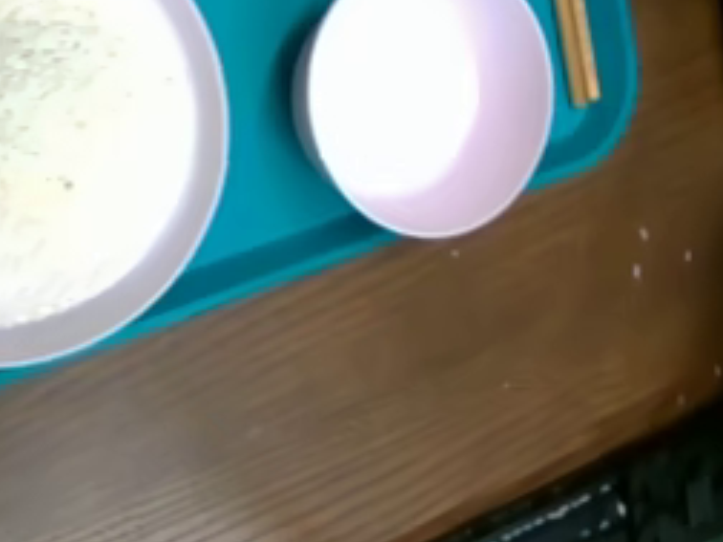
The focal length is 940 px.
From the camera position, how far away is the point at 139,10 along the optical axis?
377 mm

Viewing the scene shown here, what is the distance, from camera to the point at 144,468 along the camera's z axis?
1.344 feet

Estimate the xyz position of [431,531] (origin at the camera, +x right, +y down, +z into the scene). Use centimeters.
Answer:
(3.6, 13.6, 48.1)

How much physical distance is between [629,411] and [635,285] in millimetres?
73

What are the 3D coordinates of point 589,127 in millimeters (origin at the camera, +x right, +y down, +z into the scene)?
(117, -73, 487)

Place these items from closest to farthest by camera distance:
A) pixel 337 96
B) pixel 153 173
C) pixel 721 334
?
pixel 153 173 → pixel 337 96 → pixel 721 334

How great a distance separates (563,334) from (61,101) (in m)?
0.28

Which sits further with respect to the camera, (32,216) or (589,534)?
(589,534)

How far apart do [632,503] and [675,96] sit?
224mm

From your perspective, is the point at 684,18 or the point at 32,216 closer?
the point at 32,216

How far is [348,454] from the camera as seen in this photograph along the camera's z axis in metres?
0.46

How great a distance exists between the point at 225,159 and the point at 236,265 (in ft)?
0.17

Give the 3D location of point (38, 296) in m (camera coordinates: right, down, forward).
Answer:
(-0.131, 0.011, 0.373)

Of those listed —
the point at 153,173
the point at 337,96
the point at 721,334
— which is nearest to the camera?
the point at 153,173

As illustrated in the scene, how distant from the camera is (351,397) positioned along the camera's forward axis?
45.2 centimetres

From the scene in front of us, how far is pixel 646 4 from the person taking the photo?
506 mm

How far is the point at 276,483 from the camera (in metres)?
0.44

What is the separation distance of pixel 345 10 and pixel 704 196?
259 mm

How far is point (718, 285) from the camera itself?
1.815 ft

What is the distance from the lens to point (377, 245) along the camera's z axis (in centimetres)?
43.2

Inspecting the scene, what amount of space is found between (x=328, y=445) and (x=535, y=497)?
0.13m

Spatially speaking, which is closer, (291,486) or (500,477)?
(291,486)

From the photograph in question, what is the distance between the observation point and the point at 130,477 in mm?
407
